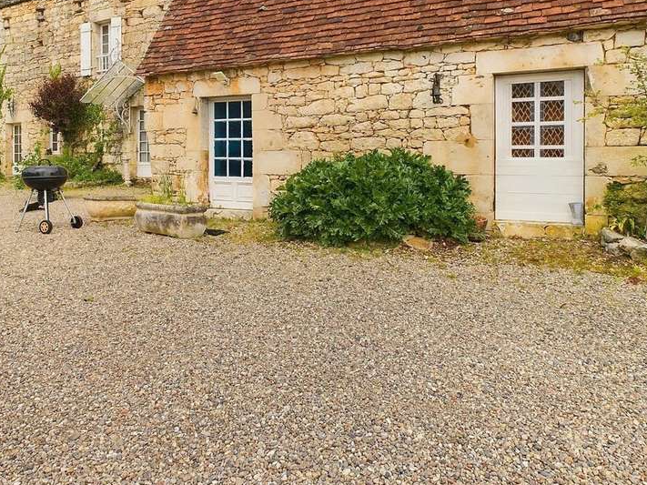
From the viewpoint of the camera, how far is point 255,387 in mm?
2919

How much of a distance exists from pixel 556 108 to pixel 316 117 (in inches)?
136

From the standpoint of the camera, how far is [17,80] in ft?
55.6

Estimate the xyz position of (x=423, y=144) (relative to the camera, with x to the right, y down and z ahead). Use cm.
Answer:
(146, -145, 708)

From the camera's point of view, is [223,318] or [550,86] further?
[550,86]

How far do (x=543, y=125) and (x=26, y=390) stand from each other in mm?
6508

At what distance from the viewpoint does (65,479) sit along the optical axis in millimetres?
2126

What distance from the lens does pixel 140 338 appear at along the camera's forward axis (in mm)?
3603

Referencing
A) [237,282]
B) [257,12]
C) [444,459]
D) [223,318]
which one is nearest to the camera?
[444,459]

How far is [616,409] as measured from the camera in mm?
2739

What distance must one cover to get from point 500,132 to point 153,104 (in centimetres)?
614

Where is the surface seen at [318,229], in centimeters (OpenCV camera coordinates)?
(-8, -19, 671)

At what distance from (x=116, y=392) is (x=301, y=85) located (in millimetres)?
5979

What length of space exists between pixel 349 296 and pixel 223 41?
5.68m

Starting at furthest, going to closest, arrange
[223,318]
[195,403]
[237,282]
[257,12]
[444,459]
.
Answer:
1. [257,12]
2. [237,282]
3. [223,318]
4. [195,403]
5. [444,459]

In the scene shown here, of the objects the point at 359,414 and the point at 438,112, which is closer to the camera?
the point at 359,414

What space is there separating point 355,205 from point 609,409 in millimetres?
4112

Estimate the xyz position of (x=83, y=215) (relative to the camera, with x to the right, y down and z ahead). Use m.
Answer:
(-4.60, -0.54, 9.30)

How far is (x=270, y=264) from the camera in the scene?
5.79m

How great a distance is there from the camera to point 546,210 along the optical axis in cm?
669

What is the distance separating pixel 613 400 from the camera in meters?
2.82

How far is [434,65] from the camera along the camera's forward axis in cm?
684

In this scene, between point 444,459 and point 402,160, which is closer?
point 444,459
